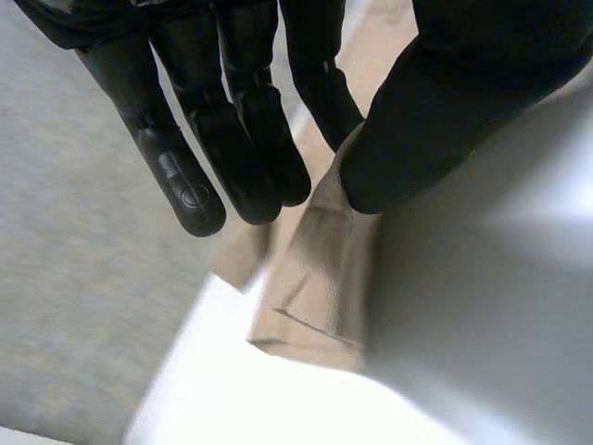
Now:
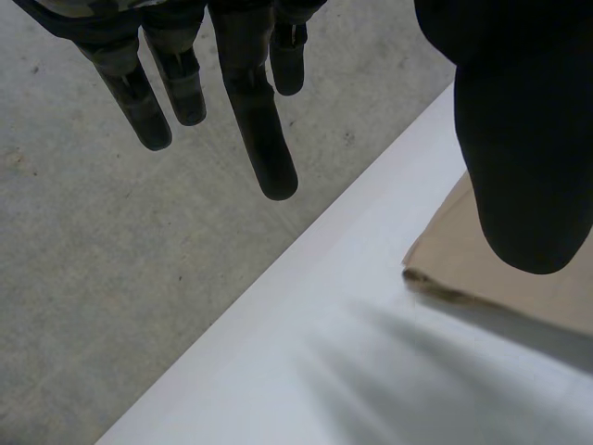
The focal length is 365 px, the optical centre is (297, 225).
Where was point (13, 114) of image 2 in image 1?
out of view
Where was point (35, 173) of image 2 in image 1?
out of view
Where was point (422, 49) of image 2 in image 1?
out of view
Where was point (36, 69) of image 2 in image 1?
out of view
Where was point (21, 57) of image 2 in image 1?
out of view
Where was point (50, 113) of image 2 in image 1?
out of view
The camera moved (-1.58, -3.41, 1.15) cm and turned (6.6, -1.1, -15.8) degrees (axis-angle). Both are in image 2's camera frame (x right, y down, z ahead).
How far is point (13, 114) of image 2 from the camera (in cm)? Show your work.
In image 1: out of view, so can't triangulate
Depth ~ 54.8 cm
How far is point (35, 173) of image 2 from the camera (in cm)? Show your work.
In image 1: out of view, so can't triangulate
Depth ~ 56.0 cm
